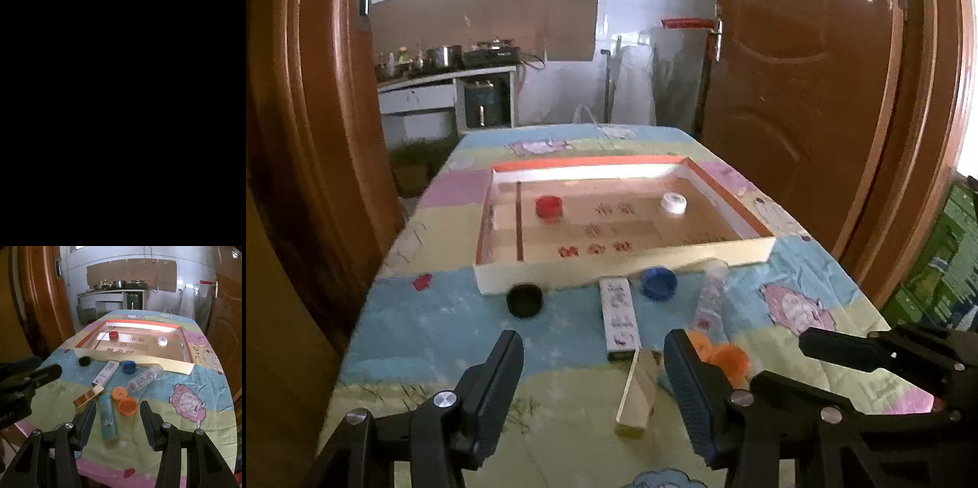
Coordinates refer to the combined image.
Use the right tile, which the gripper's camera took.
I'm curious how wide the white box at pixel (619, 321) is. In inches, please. 1.0 in.
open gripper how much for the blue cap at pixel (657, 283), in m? 0.034 m.
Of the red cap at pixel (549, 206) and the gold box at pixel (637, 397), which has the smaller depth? The gold box.
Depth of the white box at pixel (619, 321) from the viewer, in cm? 23.8 cm.
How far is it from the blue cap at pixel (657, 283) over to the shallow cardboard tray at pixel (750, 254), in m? 0.111 m.
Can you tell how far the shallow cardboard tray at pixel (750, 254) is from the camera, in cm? 30.3 cm.
